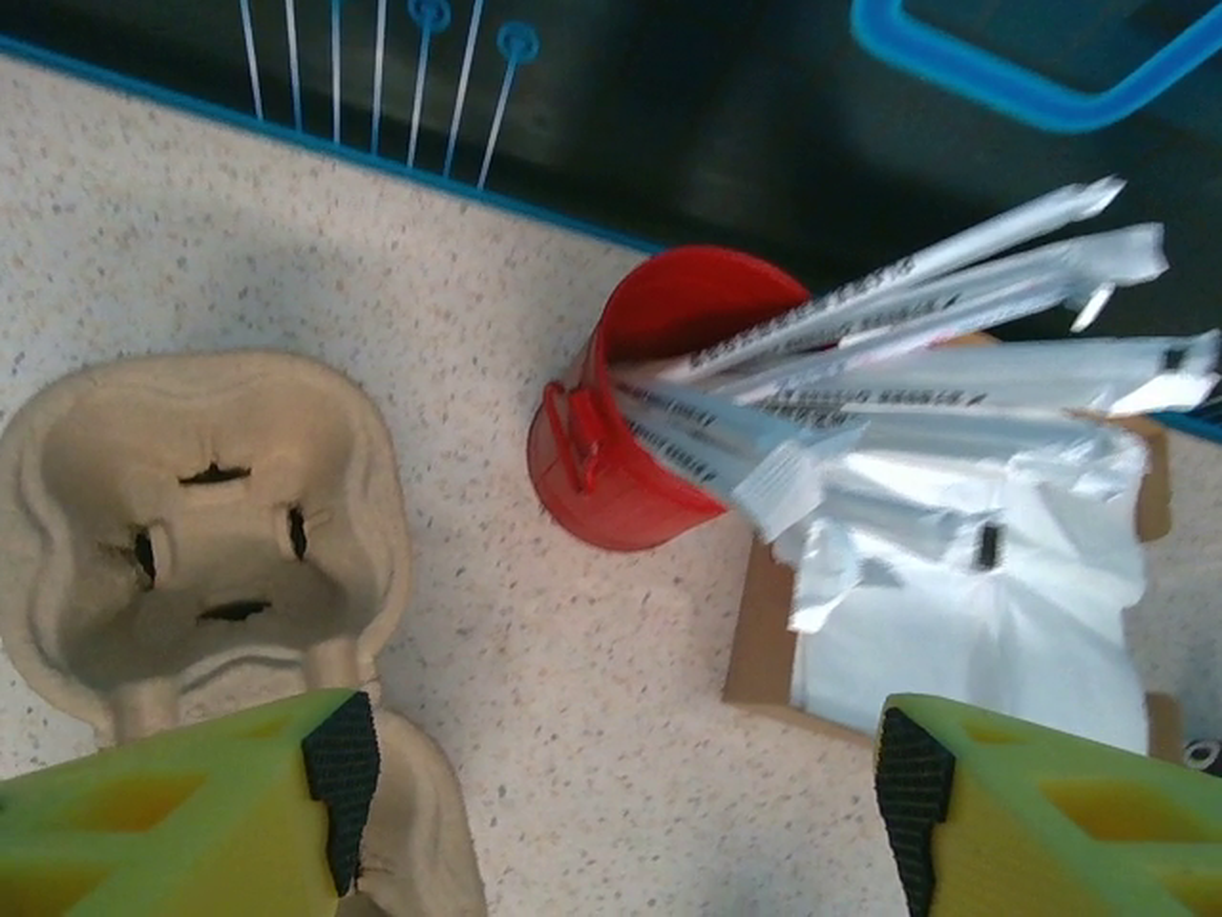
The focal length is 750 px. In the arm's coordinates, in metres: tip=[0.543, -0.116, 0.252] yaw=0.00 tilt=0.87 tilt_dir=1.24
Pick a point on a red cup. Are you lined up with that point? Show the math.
Red cup: pixel (694, 295)
Where the gripper would land if lowered straight down: (420, 718)
Error right in the image ≈ 0.081 m
Error up in the image ≈ 0.158 m
Image right, in the arm's axes = (cos(yaw), sin(yaw)) = (cos(0.00), sin(0.00)) = (1.000, 0.000)
Image up, in the arm's axes = (-sin(yaw), cos(yaw)) = (0.000, 1.000)
Move = error right · image right + error up · image up = 0.081 · (1.000, 0.000) + 0.158 · (0.000, 1.000) = (0.081, 0.158) m
Goal = tip + move = (0.543, -0.116) + (0.081, 0.158) = (0.624, 0.042) m
Length of the move = √(0.081² + 0.158²) = 0.178 m
Lined up (within 0.02 m)? 0.178 ≥ 0.02, so no
